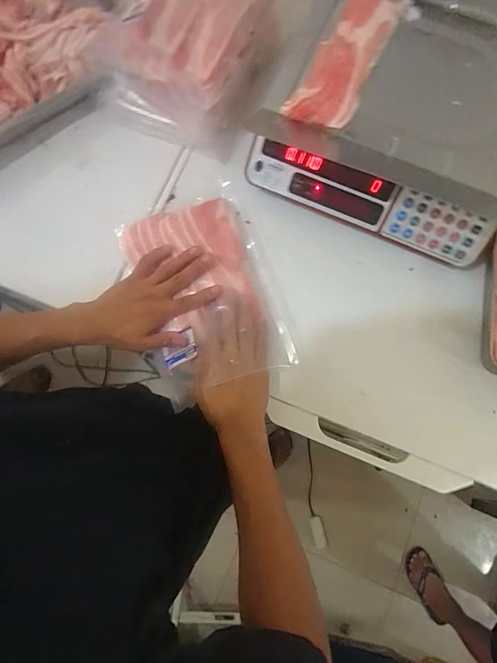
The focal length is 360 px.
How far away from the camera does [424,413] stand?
51.2 centimetres

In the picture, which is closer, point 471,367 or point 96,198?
point 471,367

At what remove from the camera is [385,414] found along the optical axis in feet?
1.680

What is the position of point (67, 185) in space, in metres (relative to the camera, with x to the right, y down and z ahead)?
(-0.290, -0.233, 0.582)

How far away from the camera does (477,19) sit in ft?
1.627

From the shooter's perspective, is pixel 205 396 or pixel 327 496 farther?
pixel 327 496

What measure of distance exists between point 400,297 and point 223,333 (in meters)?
0.277

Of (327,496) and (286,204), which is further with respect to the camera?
(327,496)

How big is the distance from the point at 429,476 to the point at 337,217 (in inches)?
15.29

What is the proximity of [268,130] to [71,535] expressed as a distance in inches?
22.54

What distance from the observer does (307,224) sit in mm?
552

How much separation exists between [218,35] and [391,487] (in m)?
1.530

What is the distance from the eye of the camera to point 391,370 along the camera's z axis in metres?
0.535

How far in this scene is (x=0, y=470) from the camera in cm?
44.2

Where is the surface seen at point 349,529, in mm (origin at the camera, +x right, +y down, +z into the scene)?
(394, 775, 1422)

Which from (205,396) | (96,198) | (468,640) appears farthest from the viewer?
(468,640)

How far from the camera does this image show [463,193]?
46.6 centimetres

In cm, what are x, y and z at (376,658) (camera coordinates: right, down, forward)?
(44.6, 113.5, 126.2)

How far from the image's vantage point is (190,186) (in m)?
0.560

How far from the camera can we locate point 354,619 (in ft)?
4.435

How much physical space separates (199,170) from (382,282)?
0.330 metres

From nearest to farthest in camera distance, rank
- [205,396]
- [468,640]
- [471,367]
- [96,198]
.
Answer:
[205,396], [471,367], [96,198], [468,640]

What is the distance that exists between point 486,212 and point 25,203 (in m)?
0.676
